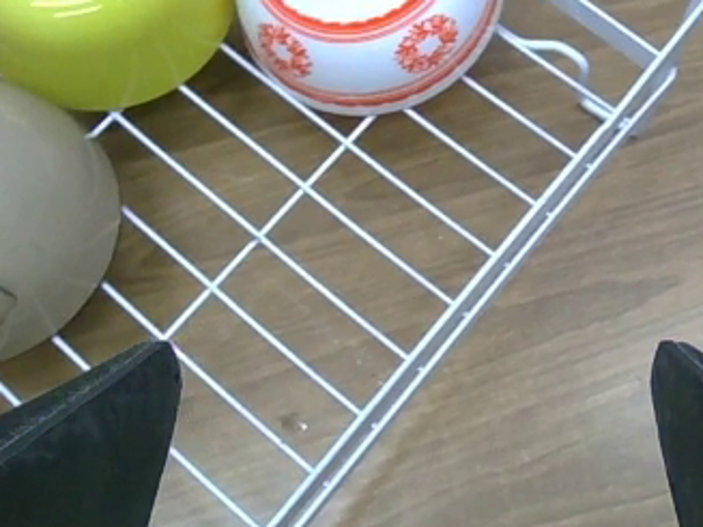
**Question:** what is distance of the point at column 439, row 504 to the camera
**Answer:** 336 mm, roughly.

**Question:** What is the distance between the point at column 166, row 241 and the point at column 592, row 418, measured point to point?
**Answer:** About 201 mm apart.

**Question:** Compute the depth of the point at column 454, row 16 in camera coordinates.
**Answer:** Its depth is about 317 mm.

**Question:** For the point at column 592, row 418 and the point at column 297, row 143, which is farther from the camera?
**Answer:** I'd go with the point at column 297, row 143.

